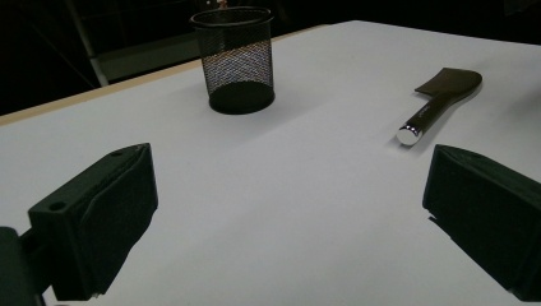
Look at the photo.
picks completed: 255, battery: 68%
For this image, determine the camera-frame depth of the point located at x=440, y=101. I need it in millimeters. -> Approximately 293 mm
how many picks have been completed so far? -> 255 picks
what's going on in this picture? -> a gripper's two dark jaws are open over a white table with a black mesh cup and a dark-handled tool with a flat blade on it.
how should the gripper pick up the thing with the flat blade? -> grab it around the middle of its handle and keep the blade end clear of anything it could hit.
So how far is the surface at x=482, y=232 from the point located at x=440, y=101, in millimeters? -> Approximately 273 mm
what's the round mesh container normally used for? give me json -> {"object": "mesh cup", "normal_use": "holding pens, pencils and other small desk items"}
